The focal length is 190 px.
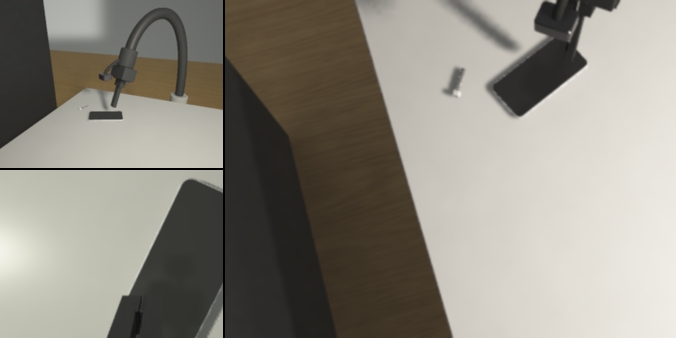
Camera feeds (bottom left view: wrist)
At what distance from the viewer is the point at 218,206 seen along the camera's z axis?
0.481 ft

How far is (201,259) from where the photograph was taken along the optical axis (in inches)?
5.85

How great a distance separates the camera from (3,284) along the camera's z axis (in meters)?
0.223

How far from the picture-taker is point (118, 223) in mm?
185

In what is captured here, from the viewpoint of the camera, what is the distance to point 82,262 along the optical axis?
0.640 feet

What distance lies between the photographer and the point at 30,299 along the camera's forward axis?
0.696ft

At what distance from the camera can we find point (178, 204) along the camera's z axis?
159 millimetres

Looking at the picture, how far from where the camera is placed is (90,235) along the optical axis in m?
0.194

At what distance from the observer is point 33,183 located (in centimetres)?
21.7
